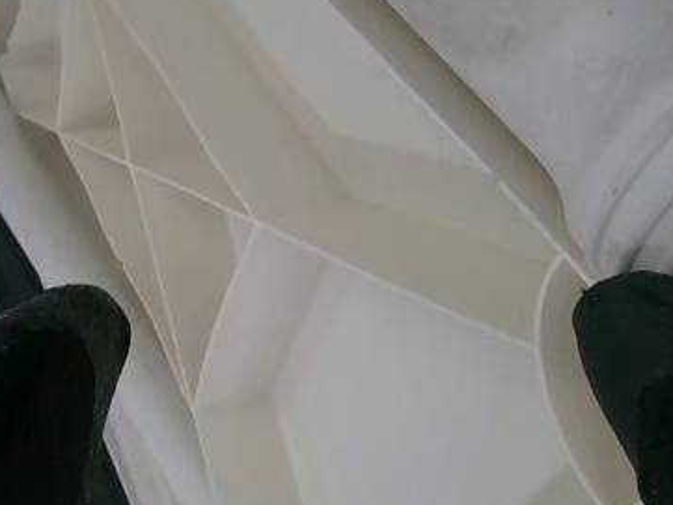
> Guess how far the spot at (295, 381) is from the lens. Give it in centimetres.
25.1
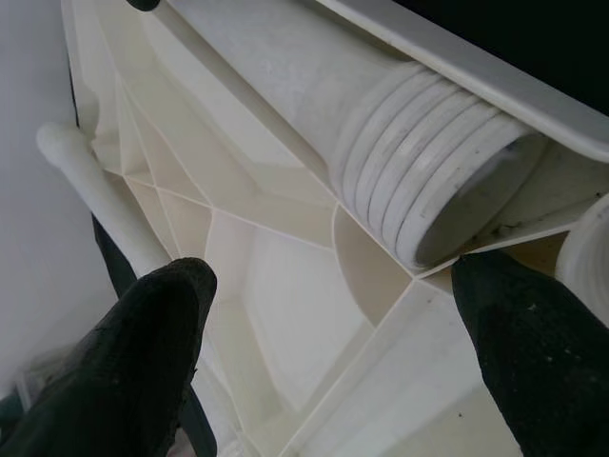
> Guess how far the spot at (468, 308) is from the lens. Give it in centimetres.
8.6
